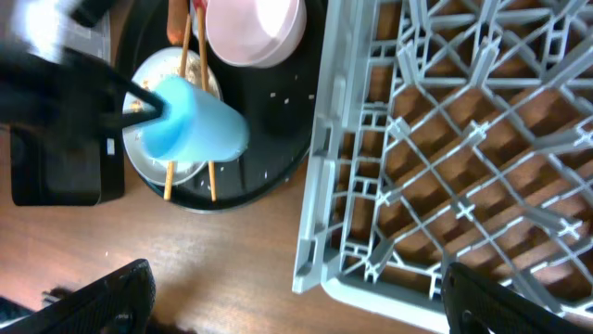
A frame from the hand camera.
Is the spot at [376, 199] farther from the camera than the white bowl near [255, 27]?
no
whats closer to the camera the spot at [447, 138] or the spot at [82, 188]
spot at [447, 138]
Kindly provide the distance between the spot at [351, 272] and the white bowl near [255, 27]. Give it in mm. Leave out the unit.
307
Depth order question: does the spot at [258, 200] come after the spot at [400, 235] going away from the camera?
yes
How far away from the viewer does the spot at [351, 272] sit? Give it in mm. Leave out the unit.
312
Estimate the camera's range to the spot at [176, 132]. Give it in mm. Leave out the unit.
276
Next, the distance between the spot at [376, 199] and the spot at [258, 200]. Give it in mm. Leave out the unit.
136
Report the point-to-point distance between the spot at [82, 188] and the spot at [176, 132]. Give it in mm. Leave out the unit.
372
